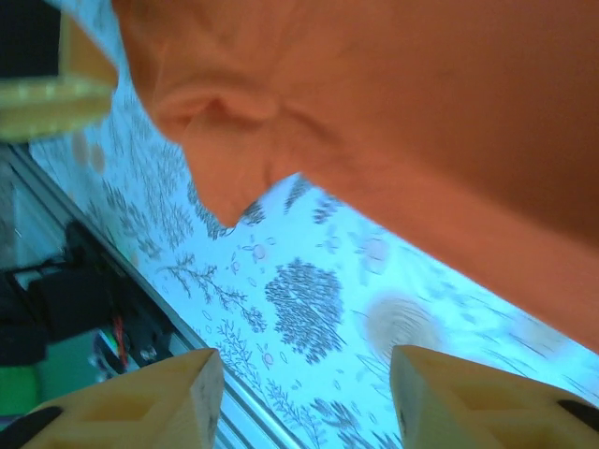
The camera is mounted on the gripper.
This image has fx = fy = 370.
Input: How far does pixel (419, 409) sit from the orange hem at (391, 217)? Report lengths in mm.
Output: roughly 98 mm
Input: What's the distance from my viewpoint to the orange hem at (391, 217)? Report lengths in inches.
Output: roughly 6.3 in
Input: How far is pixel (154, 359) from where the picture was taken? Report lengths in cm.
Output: roughly 32.4 cm
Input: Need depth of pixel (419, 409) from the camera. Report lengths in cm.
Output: roughly 7.4 cm
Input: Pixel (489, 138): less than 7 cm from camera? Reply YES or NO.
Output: NO
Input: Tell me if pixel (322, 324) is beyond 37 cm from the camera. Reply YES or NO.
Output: NO
